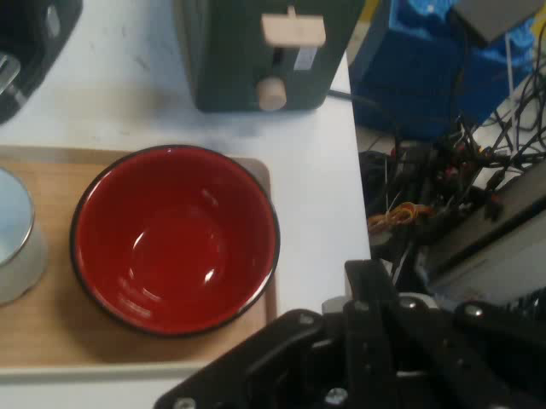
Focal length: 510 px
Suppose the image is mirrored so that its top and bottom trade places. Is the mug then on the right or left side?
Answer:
left
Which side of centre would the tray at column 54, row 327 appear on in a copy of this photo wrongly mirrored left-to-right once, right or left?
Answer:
right
